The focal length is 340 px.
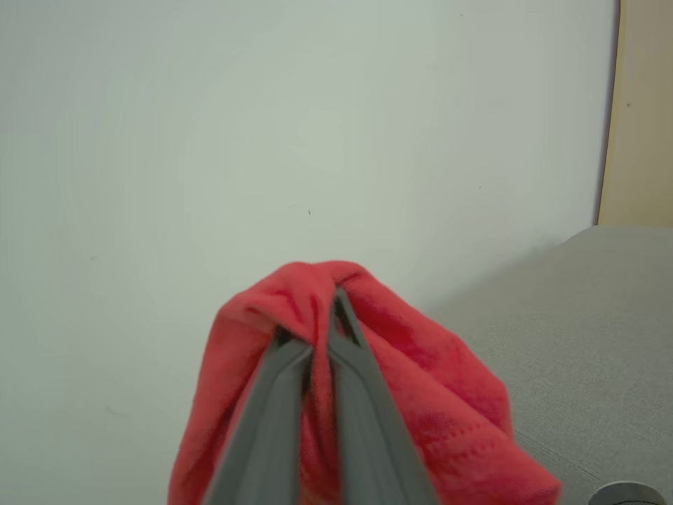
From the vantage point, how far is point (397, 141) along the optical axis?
30.10 inches

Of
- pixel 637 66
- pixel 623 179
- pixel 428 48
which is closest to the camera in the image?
pixel 428 48

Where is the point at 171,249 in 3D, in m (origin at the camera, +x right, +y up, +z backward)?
(-0.257, 0.005, -0.512)

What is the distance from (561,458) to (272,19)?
755mm

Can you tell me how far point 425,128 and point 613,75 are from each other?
109.8cm

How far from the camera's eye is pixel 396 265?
832 mm

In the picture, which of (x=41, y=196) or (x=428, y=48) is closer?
(x=41, y=196)

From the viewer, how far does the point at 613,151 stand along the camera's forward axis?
1.325 metres

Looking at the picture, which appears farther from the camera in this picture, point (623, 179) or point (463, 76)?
point (623, 179)

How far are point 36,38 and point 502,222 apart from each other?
114.3 cm

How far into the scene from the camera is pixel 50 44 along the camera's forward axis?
1.263ft

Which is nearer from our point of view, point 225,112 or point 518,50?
point 225,112

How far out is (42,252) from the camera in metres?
0.409

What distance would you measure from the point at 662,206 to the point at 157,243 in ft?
5.123

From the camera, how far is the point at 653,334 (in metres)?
0.561

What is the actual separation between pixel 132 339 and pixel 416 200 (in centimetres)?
66.1

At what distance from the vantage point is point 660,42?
3.520 feet

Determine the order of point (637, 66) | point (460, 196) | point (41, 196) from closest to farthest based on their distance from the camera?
point (41, 196) → point (460, 196) → point (637, 66)

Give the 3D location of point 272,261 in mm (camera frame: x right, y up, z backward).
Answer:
(-119, -18, -624)

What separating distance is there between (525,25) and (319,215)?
83.7 cm

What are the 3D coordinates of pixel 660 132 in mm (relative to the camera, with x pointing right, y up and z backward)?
(1065, 393, -1161)

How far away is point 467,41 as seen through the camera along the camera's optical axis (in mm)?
844

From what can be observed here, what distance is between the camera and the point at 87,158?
428mm
